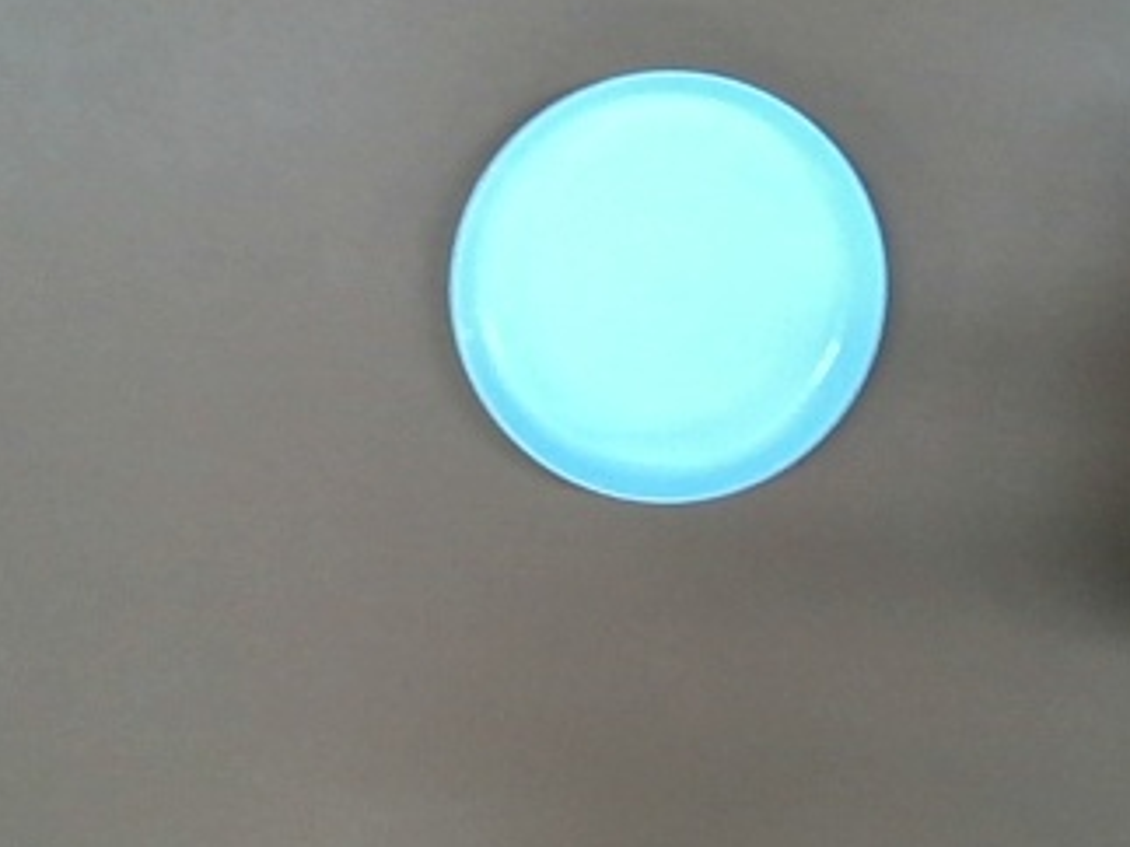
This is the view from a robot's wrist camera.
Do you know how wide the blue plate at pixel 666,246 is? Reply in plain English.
The real-world width of the blue plate at pixel 666,246 is close to 187 mm.
